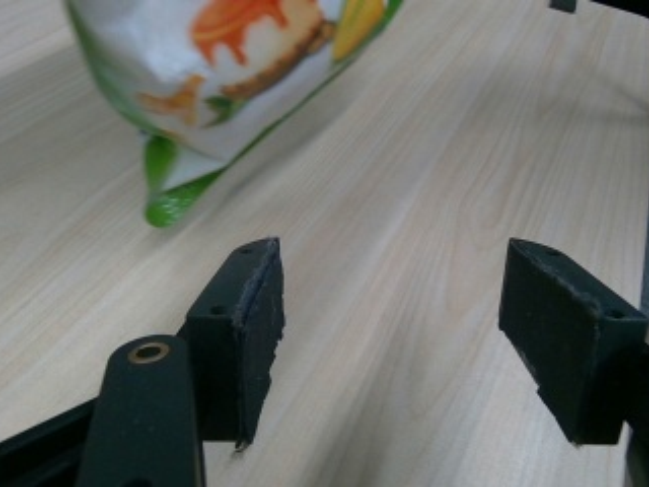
between the surface at (272, 70) and the surface at (274, 325) which is further from camera
a) the surface at (272, 70) b) the surface at (274, 325)
-> a) the surface at (272, 70)
Depth order question: does the surface at (570, 366) come after the surface at (465, 96) going away from the camera?
a) Yes b) No
-> b) No
Of the two, the surface at (82, 327) and the surface at (250, 35), which is closest to the camera?
a) the surface at (82, 327) b) the surface at (250, 35)
-> b) the surface at (250, 35)
Checking: how far is the surface at (274, 325) from the surface at (272, 70)?
a) 9 centimetres b) 15 centimetres c) 24 centimetres d) 38 centimetres
-> a) 9 centimetres
distance camera the surface at (522, 27)
a) 32 centimetres b) 18 centimetres
-> a) 32 centimetres
Distance, the surface at (465, 96) to the surface at (250, 35)?
a) 4 centimetres b) 8 centimetres c) 17 centimetres d) 2 centimetres
-> c) 17 centimetres
